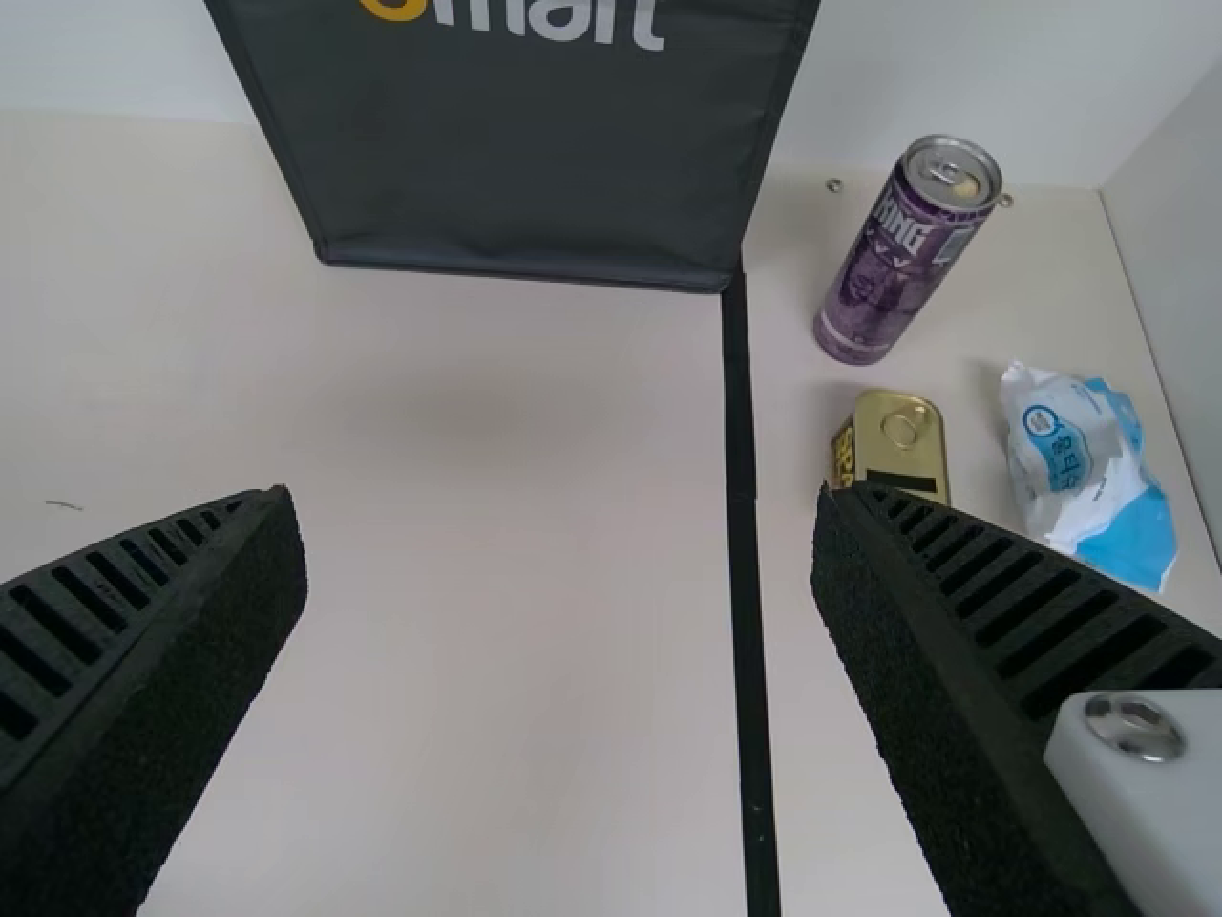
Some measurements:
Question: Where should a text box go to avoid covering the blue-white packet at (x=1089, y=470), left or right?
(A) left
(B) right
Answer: A

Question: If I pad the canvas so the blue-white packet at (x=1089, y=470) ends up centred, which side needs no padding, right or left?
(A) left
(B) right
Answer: A

